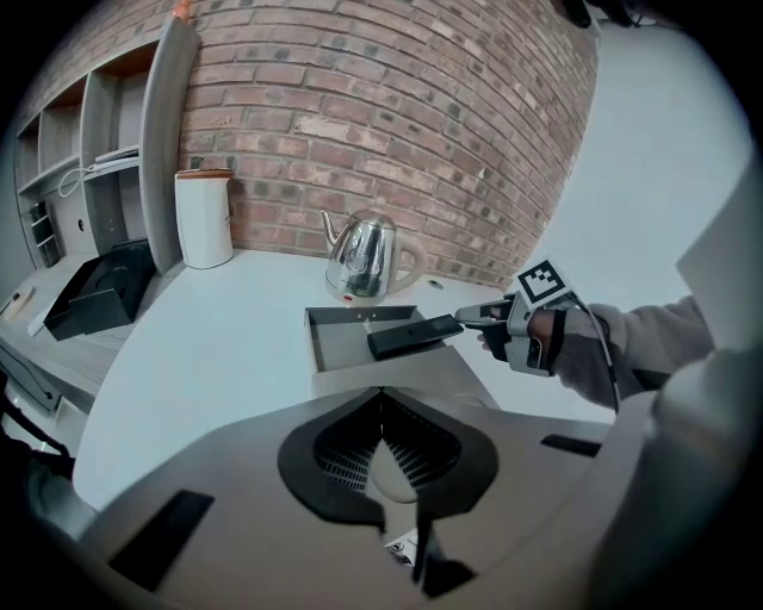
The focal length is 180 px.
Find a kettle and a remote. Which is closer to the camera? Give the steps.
Kettle: pixel (364, 255), depth ≈ 33.7 cm
Remote: pixel (403, 340), depth ≈ 28.9 cm
Depths: 28.9 < 33.7
Closer: remote
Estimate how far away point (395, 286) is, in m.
0.41
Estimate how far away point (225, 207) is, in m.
0.30
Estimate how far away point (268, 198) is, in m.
0.37
